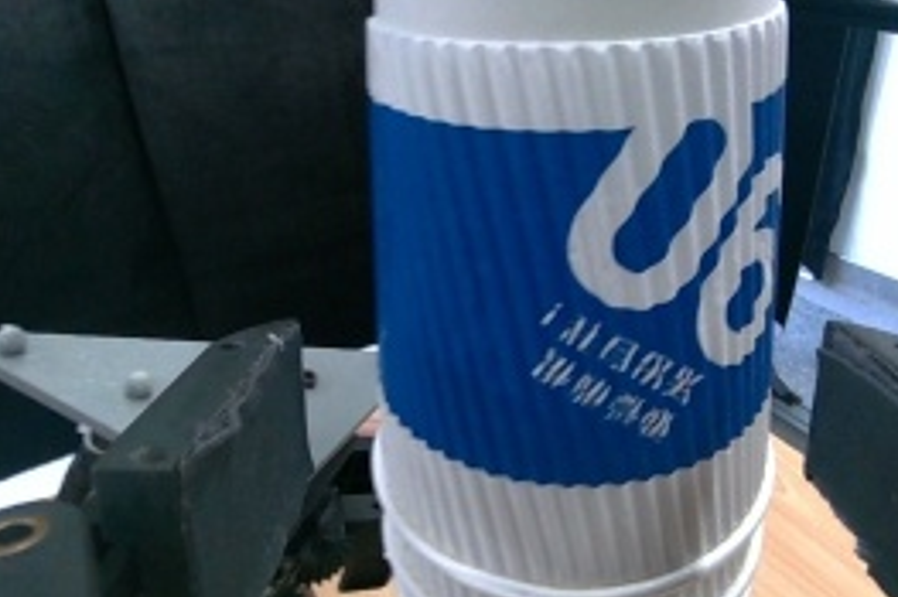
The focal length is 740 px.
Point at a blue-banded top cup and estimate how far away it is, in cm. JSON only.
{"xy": [575, 274], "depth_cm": 9.6}
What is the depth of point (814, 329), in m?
1.77
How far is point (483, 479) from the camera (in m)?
0.11
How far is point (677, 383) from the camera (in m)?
0.10
